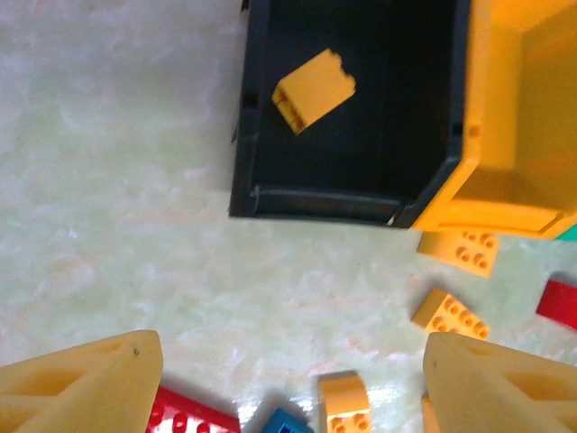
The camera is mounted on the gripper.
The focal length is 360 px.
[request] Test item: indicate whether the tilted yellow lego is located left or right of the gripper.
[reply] Right
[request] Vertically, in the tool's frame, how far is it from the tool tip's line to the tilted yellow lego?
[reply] Up: 1.4 inches
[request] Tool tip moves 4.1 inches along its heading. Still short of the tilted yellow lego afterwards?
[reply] Yes
